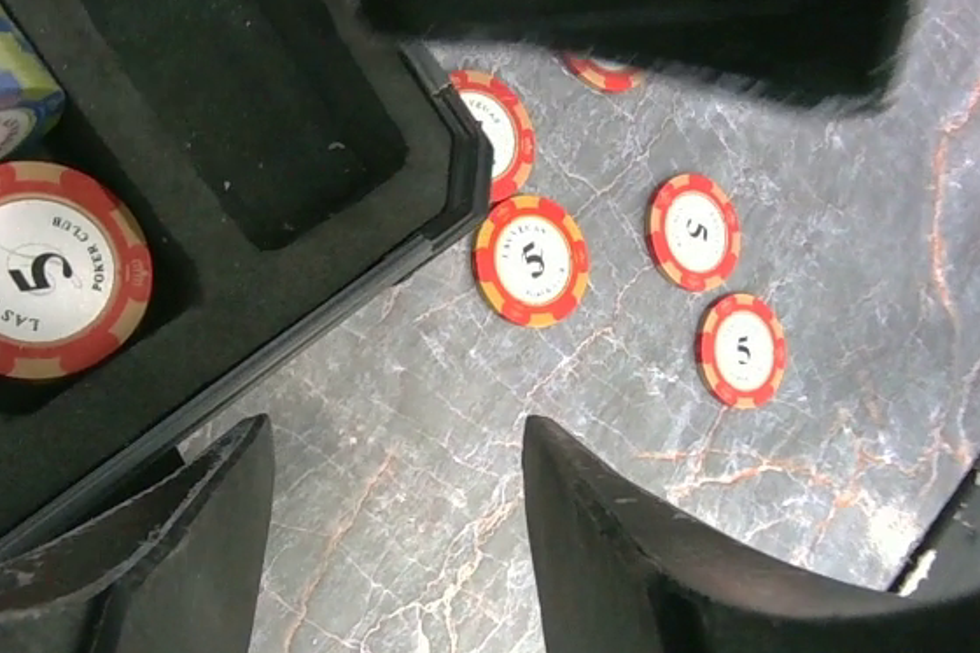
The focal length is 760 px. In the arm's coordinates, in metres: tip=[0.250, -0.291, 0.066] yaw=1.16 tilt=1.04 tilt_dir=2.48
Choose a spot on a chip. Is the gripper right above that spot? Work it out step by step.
Chip: pixel (532, 265)
Going straight down, the gripper lands at: (316, 434)
Offset right in the picture ≈ 0.066 m
Offset up in the picture ≈ 0.049 m
Picture right, in the arm's axes = (cos(yaw), sin(yaw)) = (cos(1.16), sin(1.16)) = (0.399, 0.917)
Picture up, in the arm's axes = (-sin(yaw), cos(yaw)) = (-0.917, 0.399)
Move = offset right × picture right + offset up × picture up = 0.066 × (0.399, 0.917) + 0.049 × (-0.917, 0.399) = (-0.019, 0.080) m
Target = tip + move = (0.250, -0.291) + (-0.019, 0.080) = (0.231, -0.211) m
Length of the move = √((-0.019)² + 0.080²) = 0.082 m
Lined up (within 0.02 m)? 0.082 ≥ 0.02, so no
